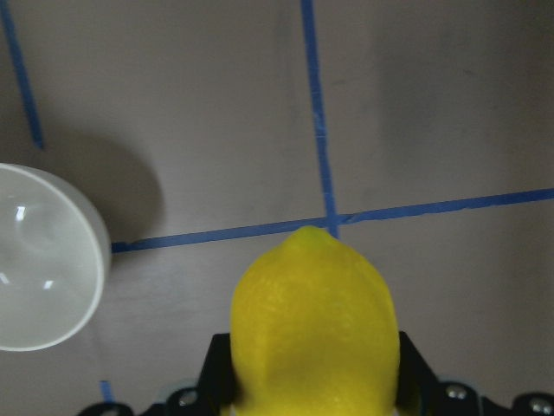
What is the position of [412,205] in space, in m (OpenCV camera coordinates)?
(0.122, -0.002, 0.366)

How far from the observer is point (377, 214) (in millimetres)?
368

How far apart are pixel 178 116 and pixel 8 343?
0.23 metres

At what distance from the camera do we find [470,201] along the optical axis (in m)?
0.37

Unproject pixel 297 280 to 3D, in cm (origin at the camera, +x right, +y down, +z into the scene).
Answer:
(0.6, 2.3, 12.8)

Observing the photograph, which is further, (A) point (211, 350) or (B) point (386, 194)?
(B) point (386, 194)

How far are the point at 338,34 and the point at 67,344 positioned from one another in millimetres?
386

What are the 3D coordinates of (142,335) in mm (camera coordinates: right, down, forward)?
(-134, 126, 397)

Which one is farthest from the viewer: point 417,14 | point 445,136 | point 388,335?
point 445,136

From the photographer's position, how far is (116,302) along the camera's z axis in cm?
38.8

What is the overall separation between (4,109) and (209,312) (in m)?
0.26

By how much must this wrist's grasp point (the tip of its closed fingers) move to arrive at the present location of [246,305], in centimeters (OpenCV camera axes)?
(-2.3, -2.5, -2.6)

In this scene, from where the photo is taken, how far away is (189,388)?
0.372 feet

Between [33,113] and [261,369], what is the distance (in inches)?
12.90

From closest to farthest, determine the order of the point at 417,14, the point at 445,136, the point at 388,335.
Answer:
the point at 388,335 → the point at 417,14 → the point at 445,136

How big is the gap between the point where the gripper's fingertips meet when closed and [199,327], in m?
0.26

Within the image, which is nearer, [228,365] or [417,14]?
[228,365]

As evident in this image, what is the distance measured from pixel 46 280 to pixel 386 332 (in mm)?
354

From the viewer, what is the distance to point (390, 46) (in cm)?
33.3

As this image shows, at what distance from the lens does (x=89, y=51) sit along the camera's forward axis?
332 millimetres

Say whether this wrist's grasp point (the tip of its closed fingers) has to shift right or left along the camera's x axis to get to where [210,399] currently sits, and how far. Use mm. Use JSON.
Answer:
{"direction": "left", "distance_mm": 31}

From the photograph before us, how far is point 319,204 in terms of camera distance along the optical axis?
14.39 inches

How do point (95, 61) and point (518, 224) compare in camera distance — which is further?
point (518, 224)

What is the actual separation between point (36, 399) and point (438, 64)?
50.6 centimetres

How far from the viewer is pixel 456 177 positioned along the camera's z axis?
1.183 ft

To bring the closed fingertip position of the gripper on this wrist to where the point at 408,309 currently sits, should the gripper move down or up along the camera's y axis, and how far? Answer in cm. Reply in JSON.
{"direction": "down", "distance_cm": 4.1}

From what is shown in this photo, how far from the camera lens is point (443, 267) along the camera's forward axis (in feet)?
1.25
